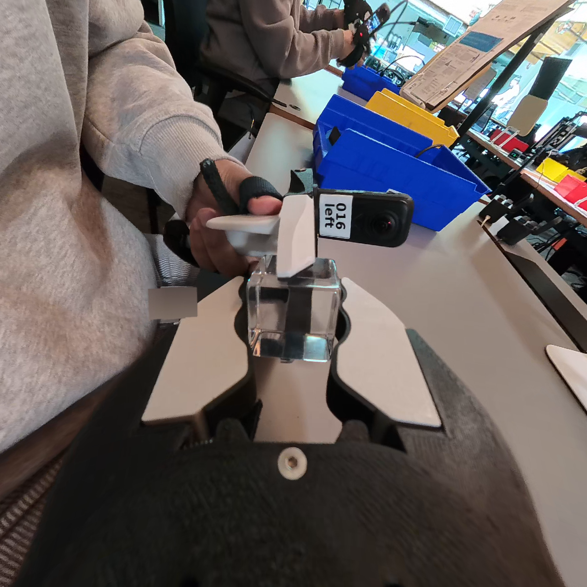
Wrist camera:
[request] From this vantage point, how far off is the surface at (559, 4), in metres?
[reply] 0.791 m.
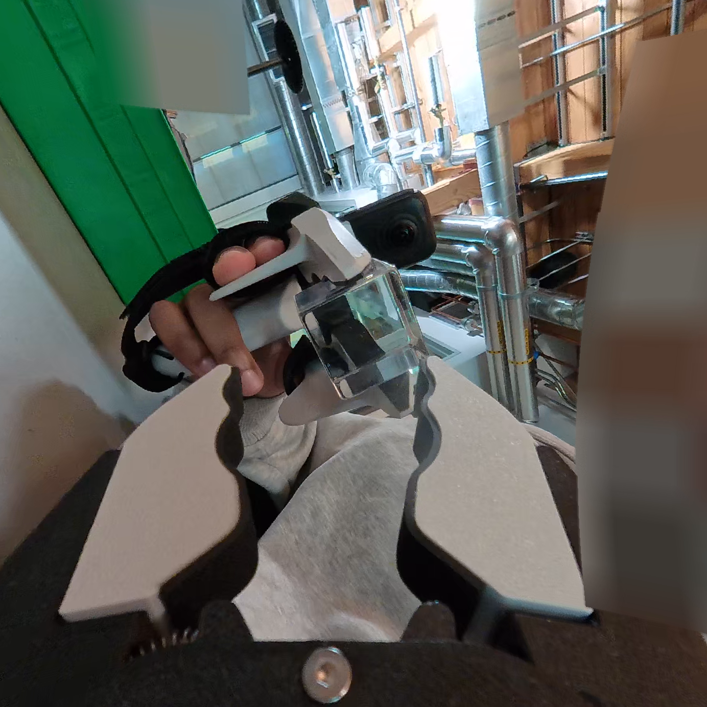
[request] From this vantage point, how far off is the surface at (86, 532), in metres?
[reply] 0.067 m.
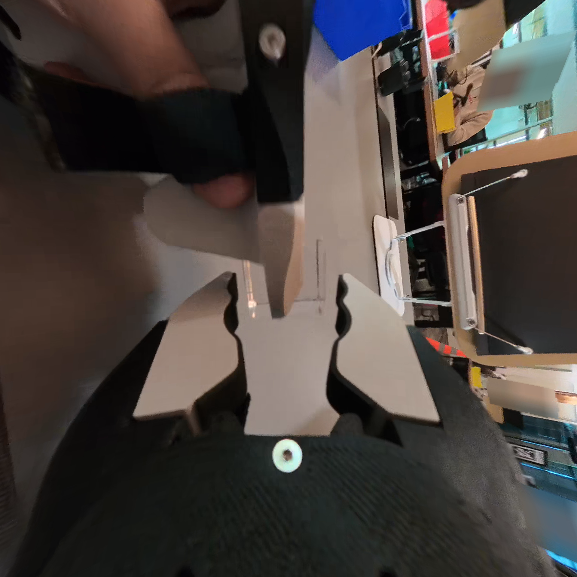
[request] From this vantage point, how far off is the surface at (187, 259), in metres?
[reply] 0.165 m.
